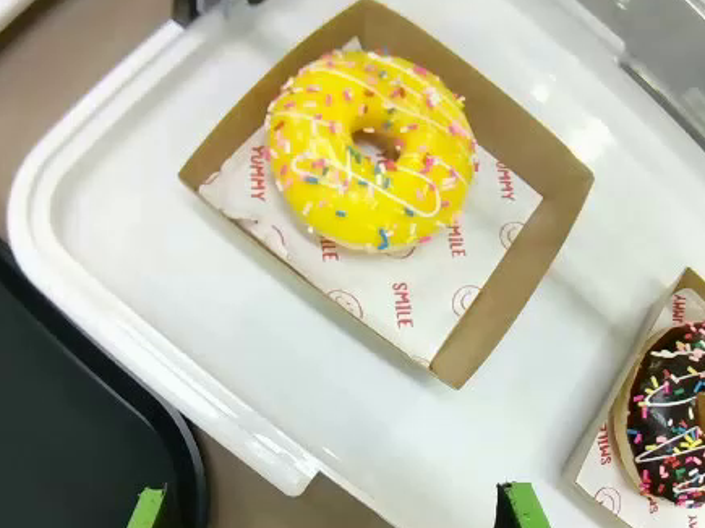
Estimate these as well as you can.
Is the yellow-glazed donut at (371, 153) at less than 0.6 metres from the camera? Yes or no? yes
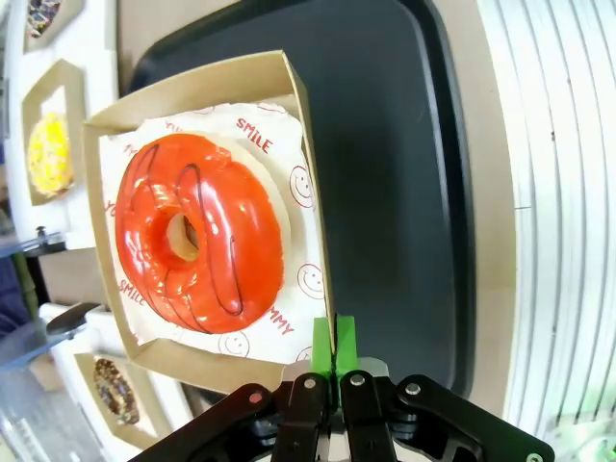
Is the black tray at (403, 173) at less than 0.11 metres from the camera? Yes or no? no
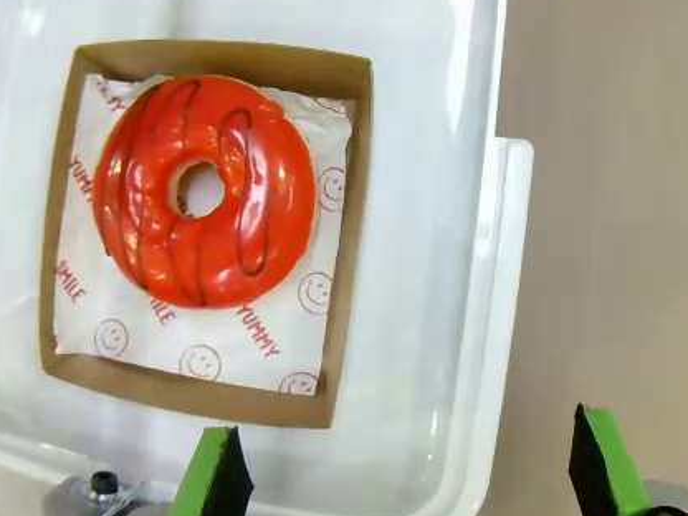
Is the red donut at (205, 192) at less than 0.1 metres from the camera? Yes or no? no
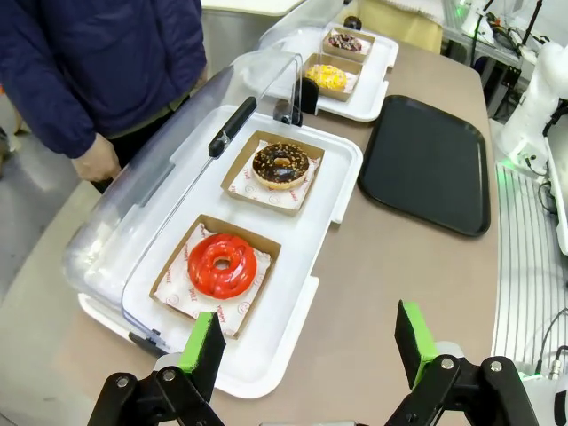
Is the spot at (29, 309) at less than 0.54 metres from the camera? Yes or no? no
